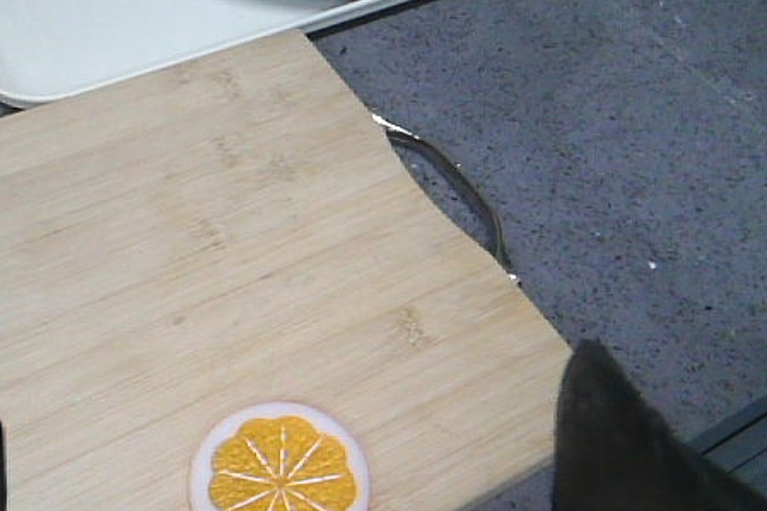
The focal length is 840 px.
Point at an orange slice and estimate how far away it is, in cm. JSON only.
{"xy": [279, 484], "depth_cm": 27.2}
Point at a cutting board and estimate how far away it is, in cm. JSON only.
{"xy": [96, 298], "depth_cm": 31.6}
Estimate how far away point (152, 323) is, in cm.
31.0
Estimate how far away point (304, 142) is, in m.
0.37
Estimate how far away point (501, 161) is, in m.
0.39
